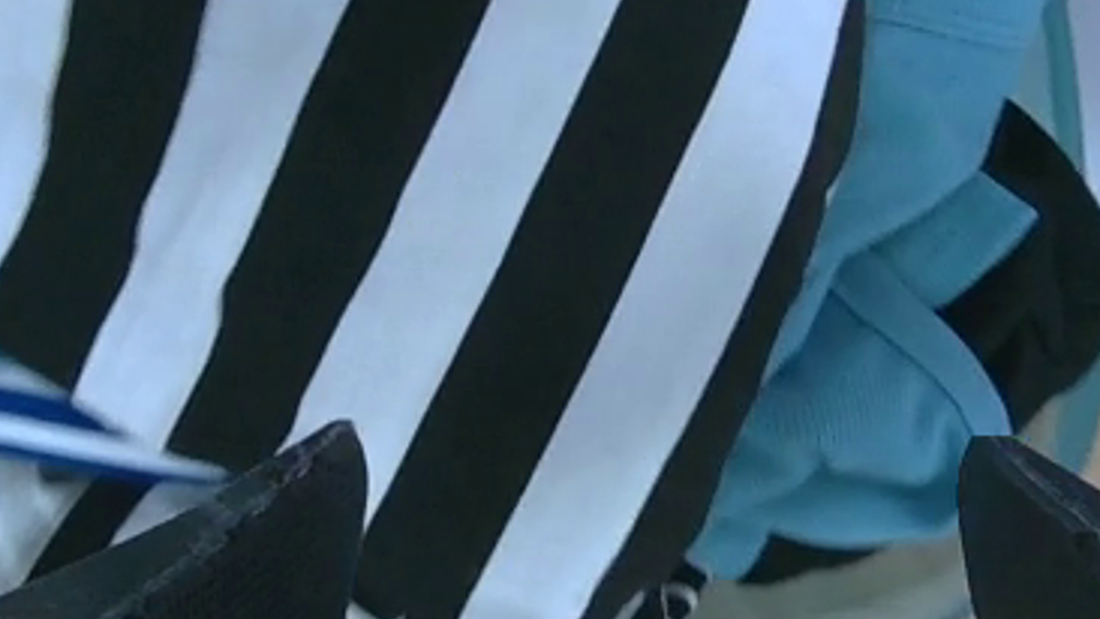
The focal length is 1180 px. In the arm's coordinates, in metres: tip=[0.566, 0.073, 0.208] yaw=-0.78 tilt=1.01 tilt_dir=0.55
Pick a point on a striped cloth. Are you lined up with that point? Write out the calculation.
Striped cloth: pixel (317, 43)
Spot straight below the gripper: (572, 456)
Gap right in the picture ≈ -0.041 m
Gap up in the picture ≈ 0.065 m
Picture right, in the arm's axes = (cos(yaw), sin(yaw)) = (cos(-0.78), sin(-0.78)) = (0.711, -0.703)
Picture up, in the arm's axes = (-sin(yaw), cos(yaw)) = (0.703, 0.711)
Move = gap right × picture right + gap up × picture up = -0.041 × (0.711, -0.703) + 0.065 × (0.703, 0.711) = (0.017, 0.075) m
Target = tip + move = (0.566, 0.073) + (0.017, 0.075) = (0.583, 0.148) m
Length of the move = √(0.017² + 0.075²) = 0.077 m
Lined up (within 0.02 m)? 0.077 ≥ 0.02, so no
